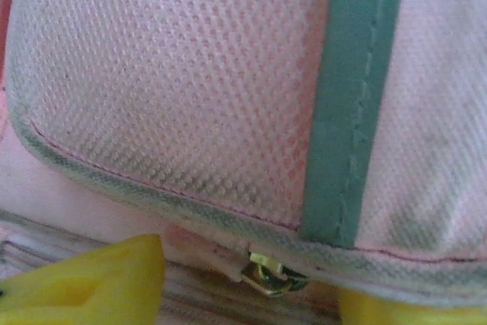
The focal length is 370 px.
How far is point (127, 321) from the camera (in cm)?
6.8
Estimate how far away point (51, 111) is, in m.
0.089
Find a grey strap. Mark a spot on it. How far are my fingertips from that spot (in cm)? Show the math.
Where the fingertips would meet: pixel (249, 256), depth ~ 9.4 cm
Grey strap: pixel (357, 63), depth ~ 6.3 cm
Ahead = object depth - fingertip depth = 6.3 - 9.4 = -3.1 cm
Right of the fingertips ~ 1.8 cm
Down from the fingertips ~ -4.4 cm
Total distance = sqrt(ahead**2 + right**2 + down**2) = sqrt((-3.1)**2 + 1.8**2 + (-4.4)**2) = 5.7 cm
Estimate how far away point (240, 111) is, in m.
0.073
